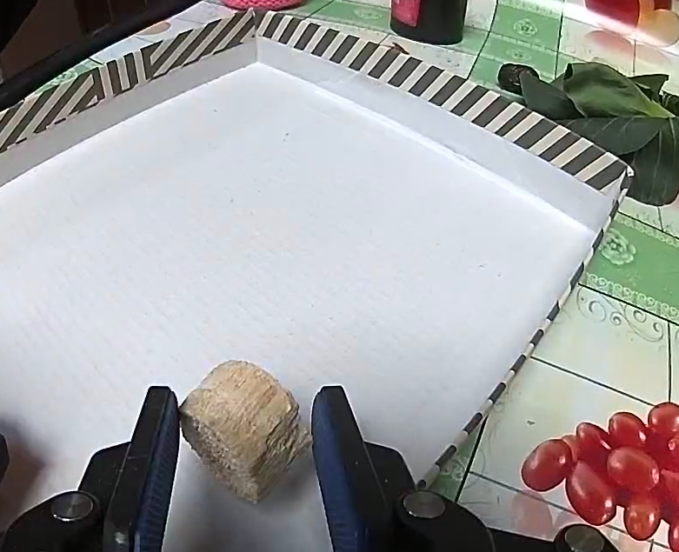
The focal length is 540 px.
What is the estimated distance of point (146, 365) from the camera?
0.160 m

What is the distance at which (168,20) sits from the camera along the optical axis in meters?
0.370

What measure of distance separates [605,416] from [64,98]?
0.262m

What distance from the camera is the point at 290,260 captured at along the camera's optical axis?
0.645ft

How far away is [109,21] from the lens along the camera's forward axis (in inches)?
46.60

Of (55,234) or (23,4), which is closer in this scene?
(55,234)

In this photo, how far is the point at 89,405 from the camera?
14.7 centimetres

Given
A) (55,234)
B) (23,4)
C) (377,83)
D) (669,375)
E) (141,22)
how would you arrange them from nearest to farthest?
(669,375), (55,234), (377,83), (141,22), (23,4)

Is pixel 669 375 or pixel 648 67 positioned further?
pixel 648 67

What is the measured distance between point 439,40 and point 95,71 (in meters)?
0.246

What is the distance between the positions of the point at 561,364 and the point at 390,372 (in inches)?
2.45

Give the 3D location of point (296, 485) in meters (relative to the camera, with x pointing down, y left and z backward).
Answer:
(0.057, 0.010, -0.138)

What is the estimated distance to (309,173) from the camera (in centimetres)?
23.3

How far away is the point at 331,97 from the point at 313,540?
22.5 centimetres

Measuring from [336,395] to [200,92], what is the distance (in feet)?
0.717

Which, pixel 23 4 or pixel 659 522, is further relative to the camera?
pixel 23 4

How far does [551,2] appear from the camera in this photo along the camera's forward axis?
394mm

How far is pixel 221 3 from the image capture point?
1.324 ft

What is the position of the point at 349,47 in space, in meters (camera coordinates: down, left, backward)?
(-0.117, -0.008, -0.260)

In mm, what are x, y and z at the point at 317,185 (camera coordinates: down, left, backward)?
(-39, 9, -228)

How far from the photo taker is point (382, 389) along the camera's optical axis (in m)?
0.162

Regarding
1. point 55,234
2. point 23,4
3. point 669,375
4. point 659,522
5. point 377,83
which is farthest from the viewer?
point 23,4

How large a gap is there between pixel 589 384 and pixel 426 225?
0.090 metres
